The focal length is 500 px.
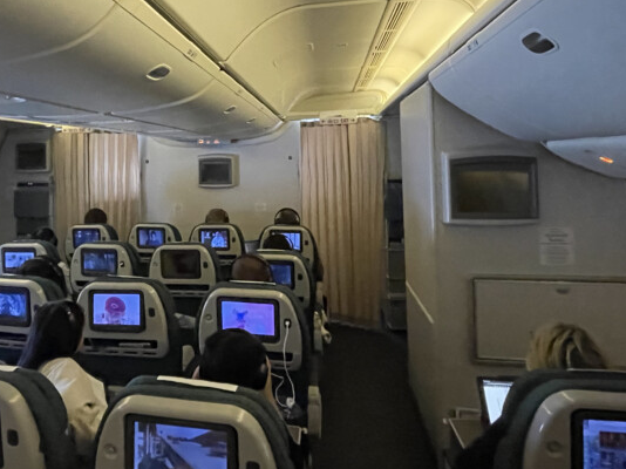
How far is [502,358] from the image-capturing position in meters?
4.30

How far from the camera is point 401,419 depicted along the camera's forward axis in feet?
17.6

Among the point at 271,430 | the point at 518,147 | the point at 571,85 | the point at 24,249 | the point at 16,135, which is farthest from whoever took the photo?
the point at 16,135

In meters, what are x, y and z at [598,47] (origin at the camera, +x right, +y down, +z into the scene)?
(0.94, -0.66, 1.82)

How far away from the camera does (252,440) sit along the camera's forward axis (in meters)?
1.69

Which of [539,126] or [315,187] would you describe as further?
[315,187]

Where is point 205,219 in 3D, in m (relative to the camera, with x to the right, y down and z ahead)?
(-1.77, -0.27, 7.86)

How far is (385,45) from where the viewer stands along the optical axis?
4.00 meters

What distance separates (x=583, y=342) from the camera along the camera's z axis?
2.79 metres

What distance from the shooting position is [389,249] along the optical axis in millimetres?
7523

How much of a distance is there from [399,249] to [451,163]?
358 cm

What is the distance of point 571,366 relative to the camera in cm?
277

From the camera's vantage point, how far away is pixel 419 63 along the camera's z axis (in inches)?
199

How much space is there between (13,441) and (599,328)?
4005mm

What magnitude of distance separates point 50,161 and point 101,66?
7.15m

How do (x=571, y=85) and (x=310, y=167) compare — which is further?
(x=310, y=167)

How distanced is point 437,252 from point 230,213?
498 cm

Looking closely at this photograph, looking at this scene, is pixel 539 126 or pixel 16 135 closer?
pixel 539 126

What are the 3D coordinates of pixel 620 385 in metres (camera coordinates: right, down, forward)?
(0.98, 0.47, 1.99)

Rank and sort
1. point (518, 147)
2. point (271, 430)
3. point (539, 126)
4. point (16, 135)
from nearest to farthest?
point (271, 430) < point (539, 126) < point (518, 147) < point (16, 135)

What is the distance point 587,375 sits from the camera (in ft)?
6.99

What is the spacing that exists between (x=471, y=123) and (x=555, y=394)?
98.5 inches

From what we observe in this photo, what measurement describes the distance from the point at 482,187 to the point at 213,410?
3043mm
